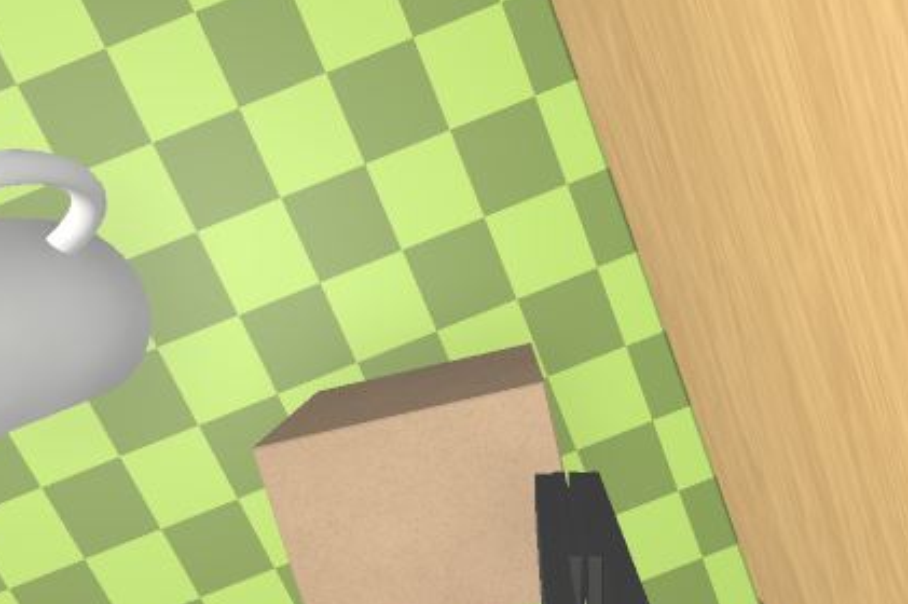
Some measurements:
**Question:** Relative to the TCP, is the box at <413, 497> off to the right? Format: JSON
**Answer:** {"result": false}

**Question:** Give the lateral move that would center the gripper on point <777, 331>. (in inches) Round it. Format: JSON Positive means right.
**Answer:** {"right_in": 6}

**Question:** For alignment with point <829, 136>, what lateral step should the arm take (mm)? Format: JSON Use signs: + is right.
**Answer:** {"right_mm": 110}

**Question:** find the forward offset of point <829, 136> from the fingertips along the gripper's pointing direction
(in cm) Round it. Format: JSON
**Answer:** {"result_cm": 10}

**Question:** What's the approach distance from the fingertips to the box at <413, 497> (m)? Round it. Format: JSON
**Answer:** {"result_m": 0.05}

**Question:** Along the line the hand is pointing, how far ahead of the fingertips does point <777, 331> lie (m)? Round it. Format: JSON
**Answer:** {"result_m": 0.19}

